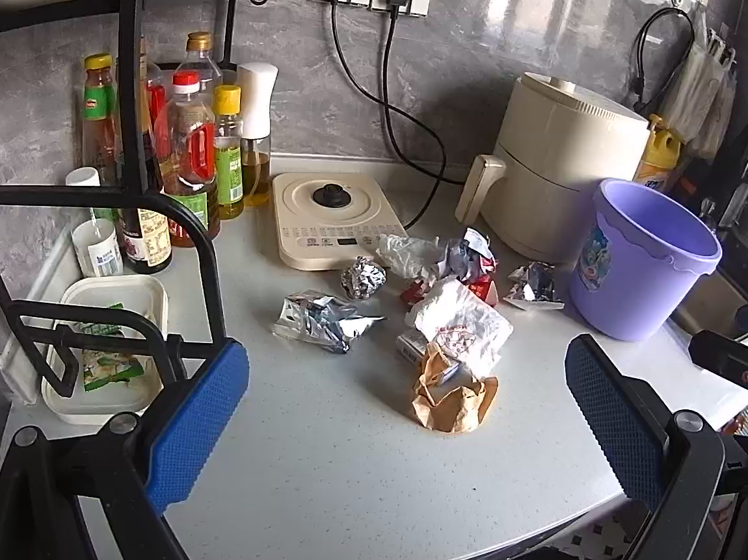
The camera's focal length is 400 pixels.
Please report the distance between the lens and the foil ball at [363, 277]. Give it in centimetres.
Close to 44.0 centimetres.

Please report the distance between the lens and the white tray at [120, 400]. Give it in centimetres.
Close to 25.1 centimetres.

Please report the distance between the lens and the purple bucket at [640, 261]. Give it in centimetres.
Close to 39.9 centimetres.

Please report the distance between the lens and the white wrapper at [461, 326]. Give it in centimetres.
Close to 39.6 centimetres.

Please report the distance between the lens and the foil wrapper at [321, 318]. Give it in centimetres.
Close to 36.9 centimetres.

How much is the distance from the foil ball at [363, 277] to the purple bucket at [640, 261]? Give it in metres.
They're about 0.317 metres apart.

